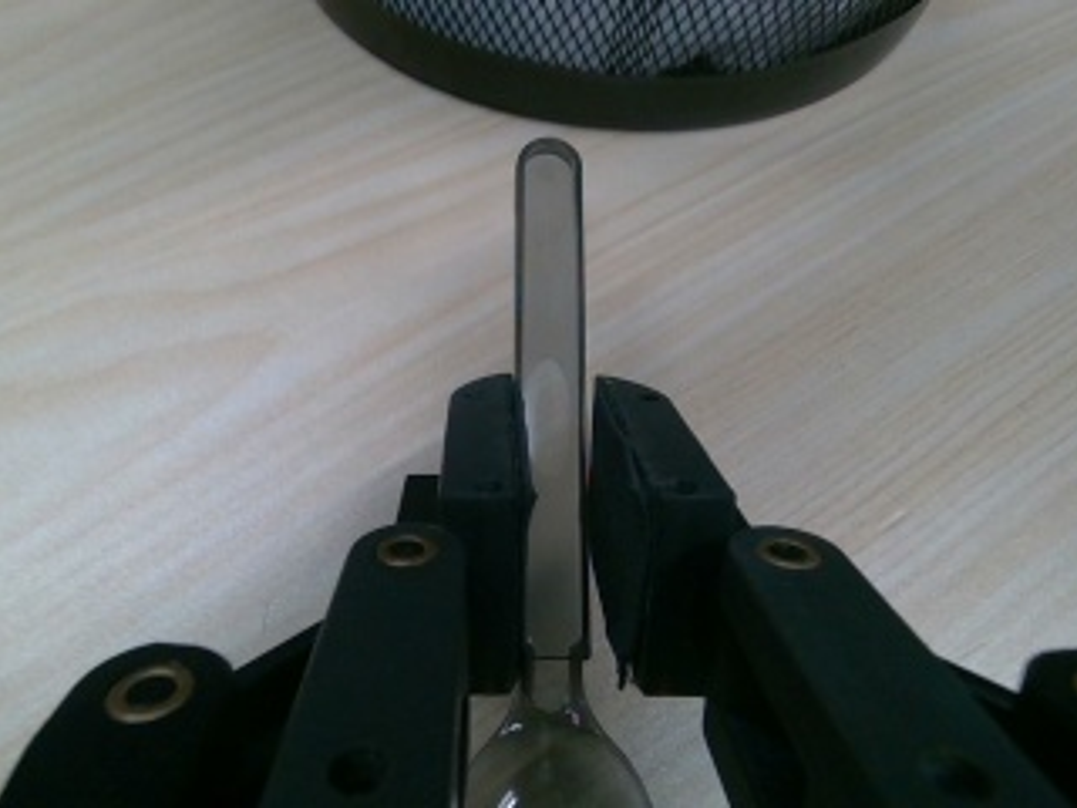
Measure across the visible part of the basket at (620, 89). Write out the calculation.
True size ≈ 12.3 cm
Edge pixels: (388, 65), (876, 65)
Apparent size = 876 − 388 = 488 px
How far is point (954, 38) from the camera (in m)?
0.20
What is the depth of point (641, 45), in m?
0.16
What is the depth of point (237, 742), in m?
0.06
